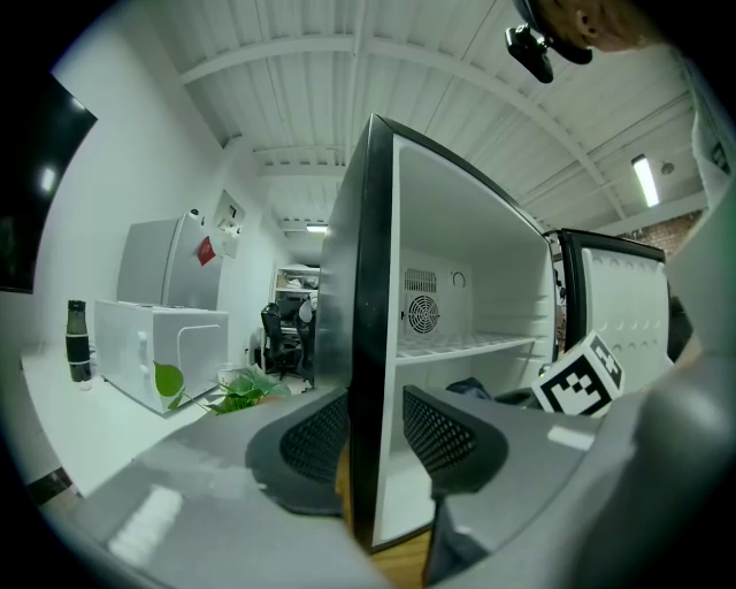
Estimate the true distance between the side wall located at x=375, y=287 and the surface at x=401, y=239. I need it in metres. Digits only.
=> 0.248
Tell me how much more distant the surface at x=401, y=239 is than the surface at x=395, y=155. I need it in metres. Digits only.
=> 0.204
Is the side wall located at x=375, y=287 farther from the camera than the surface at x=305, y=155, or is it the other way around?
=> surface at x=305, y=155
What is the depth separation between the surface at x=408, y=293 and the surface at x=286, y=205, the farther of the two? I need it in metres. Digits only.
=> 2.425
